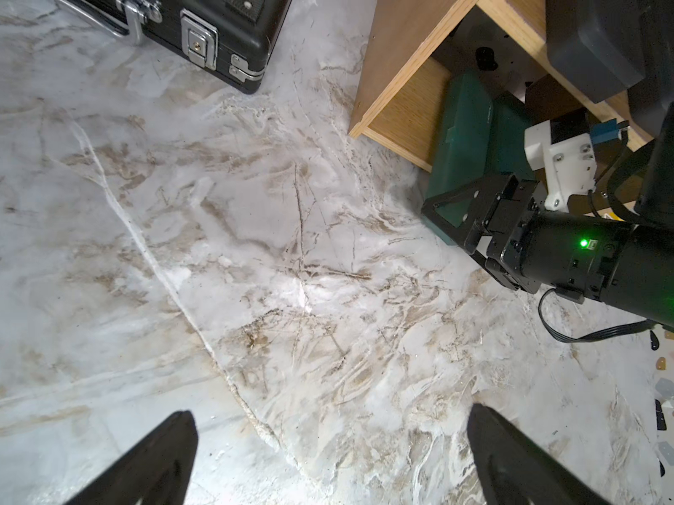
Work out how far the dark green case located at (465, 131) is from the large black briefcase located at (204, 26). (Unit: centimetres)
Somewhere around 28.0 centimetres.

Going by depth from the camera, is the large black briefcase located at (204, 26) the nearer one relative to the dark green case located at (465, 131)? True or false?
True.

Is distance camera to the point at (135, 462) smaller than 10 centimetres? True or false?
True.

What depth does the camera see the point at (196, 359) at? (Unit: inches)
About 8.9 inches from the camera.

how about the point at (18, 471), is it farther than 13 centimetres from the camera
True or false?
True.

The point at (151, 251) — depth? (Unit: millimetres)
226 millimetres.

